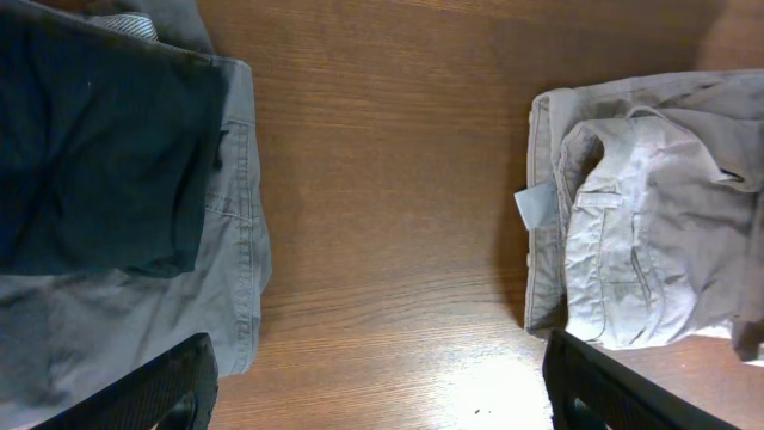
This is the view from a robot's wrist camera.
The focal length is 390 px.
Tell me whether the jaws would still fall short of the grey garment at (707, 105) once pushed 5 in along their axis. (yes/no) yes
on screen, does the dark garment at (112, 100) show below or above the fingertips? The dark garment at (112, 100) appears above the fingertips in the photo.
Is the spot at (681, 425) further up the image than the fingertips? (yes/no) No.
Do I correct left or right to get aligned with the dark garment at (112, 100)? I'm going with left.
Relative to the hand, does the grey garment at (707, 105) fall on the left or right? Looks like right.
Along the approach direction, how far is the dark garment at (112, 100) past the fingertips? Approx. 14.2 cm.
